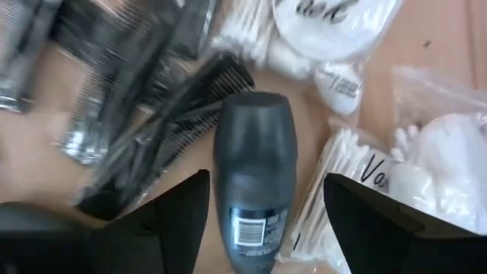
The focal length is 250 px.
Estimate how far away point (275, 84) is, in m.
0.149
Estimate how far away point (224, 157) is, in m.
0.115
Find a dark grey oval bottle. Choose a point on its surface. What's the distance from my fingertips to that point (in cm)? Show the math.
Where the fingertips would meet: at (267, 180), depth ~ 10.9 cm
Dark grey oval bottle: at (253, 171), depth ~ 11.3 cm
Forward = object depth - fingertip depth = 11.3 - 10.9 = 0.4 cm
Right of the fingertips ~ -0.6 cm
Down from the fingertips ~ -0.3 cm
Total distance = sqrt(forward**2 + right**2 + down**2) = sqrt(0.4**2 + (-0.6)**2 + (-0.3)**2) = 0.8 cm
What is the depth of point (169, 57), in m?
0.140
